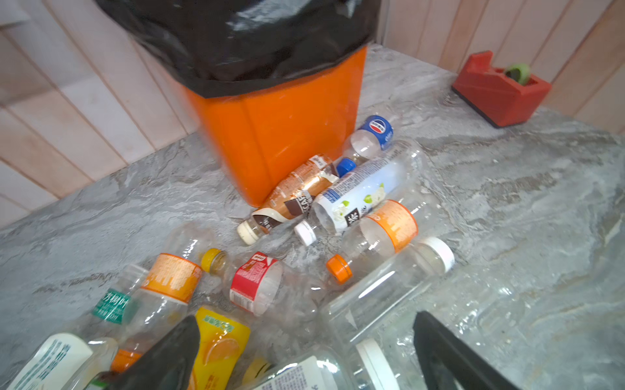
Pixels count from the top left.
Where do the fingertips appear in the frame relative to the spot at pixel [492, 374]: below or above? above
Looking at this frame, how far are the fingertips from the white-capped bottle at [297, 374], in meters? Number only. 0.114
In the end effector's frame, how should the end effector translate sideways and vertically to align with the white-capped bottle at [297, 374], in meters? left by 0.006, down by 0.107
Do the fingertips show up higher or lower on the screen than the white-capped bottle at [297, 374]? higher
